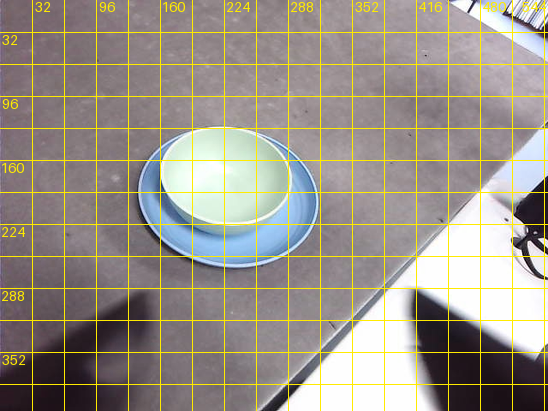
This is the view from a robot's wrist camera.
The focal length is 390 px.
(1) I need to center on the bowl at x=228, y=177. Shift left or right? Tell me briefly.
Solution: The answer is left.
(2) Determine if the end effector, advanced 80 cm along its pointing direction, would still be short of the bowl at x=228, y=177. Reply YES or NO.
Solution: NO
